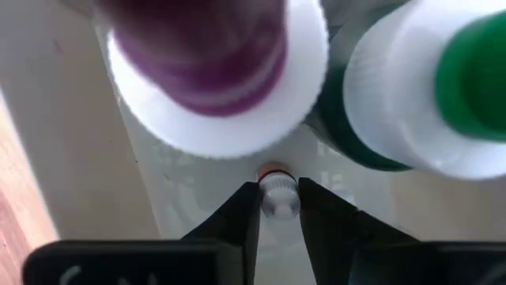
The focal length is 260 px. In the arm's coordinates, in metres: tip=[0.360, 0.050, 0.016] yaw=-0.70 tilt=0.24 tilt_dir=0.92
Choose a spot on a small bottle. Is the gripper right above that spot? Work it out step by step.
Small bottle: at (276, 190)
Going straight down, the gripper lands at: (280, 189)
Error right in the image ≈ -0.003 m
Error up in the image ≈ 0.003 m
Image right, in the arm's axes = (cos(yaw), sin(yaw)) = (cos(-0.70), sin(-0.70)) = (0.765, -0.644)
Image up, in the arm's axes = (-sin(yaw), cos(yaw)) = (0.644, 0.765)
Move = error right · image right + error up · image up = -0.003 · (0.765, -0.644) + 0.003 · (0.644, 0.765) = (0.000, 0.004) m
Goal = tip + move = (0.360, 0.050) + (0.000, 0.004) = (0.360, 0.054) m
Distance to move = √(0.000² + 0.004²) = 0.004 m
Lined up (within 0.02 m)? 0.004 < 0.02, so yes
